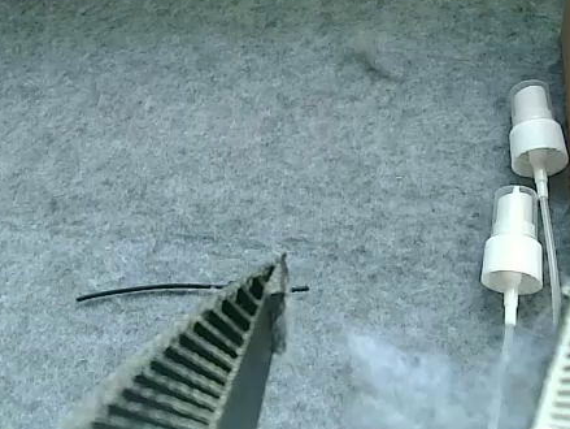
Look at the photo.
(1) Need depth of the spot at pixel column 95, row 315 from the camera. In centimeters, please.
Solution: roughly 27.7 cm
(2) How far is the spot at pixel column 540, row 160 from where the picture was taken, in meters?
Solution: roughly 0.246 m
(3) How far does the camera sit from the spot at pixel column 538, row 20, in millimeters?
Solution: roughly 298 mm
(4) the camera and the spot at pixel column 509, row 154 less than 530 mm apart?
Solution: yes
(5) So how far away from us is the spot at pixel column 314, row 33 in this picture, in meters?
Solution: roughly 0.327 m
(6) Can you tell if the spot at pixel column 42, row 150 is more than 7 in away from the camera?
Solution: yes
